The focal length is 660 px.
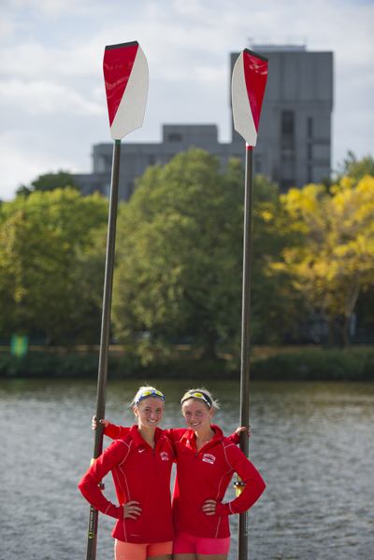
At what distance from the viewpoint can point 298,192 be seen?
146 feet

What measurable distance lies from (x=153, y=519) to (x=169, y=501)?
166mm

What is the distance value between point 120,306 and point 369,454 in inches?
770

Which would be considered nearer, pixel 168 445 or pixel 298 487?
pixel 168 445

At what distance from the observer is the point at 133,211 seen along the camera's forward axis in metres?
38.8

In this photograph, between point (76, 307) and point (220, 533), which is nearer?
point (220, 533)

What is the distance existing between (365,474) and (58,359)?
25.8 m

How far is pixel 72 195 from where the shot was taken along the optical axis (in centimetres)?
5409

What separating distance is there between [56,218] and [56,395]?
72.3 feet

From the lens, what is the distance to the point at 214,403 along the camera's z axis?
195 inches

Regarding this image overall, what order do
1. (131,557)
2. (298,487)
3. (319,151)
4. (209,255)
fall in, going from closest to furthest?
(131,557), (298,487), (209,255), (319,151)

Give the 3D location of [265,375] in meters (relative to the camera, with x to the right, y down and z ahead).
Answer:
(4.41, 5.42, 37.47)

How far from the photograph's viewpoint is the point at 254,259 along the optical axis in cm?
3716

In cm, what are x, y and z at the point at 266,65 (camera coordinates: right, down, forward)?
(68, -186, 573)

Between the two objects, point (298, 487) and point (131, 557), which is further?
point (298, 487)

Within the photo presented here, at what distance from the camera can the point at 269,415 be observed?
25.5 m

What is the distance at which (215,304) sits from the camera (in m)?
34.2

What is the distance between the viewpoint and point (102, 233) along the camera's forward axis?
137 feet

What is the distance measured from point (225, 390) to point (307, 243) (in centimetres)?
1386

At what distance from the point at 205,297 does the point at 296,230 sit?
9357 millimetres

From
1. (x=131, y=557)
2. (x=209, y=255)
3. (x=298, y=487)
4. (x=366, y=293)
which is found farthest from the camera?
(x=366, y=293)

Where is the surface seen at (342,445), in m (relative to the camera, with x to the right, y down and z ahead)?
(4.76, 5.07, 20.25)

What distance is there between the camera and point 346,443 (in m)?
20.5
